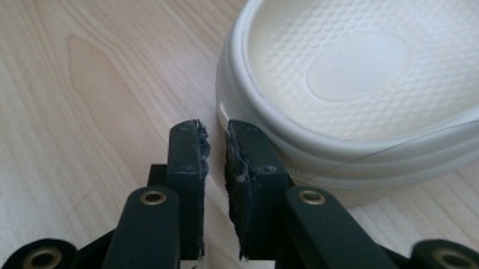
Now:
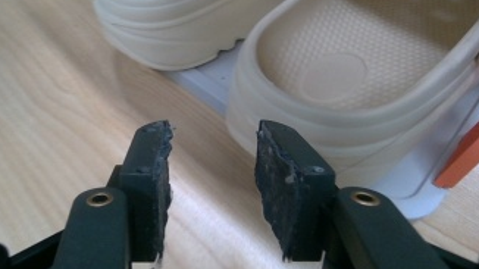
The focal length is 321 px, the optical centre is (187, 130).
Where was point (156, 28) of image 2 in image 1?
out of view
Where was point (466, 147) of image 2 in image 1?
out of view
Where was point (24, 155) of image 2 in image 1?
out of view
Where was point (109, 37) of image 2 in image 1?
out of view
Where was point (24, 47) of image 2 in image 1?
out of view
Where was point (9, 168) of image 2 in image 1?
out of view
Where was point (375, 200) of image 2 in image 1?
on the gripper
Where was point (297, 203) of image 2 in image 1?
on the gripper
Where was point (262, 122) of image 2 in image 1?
on the gripper
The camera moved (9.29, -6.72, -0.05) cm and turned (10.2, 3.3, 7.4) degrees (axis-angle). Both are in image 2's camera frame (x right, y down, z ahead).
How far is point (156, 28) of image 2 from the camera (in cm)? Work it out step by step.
Match in image 1: out of view, so can't triangulate
Depth ≈ 17.3 cm
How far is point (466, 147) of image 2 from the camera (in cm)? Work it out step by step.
Match in image 1: out of view, so can't triangulate
Depth ≈ 14.3 cm
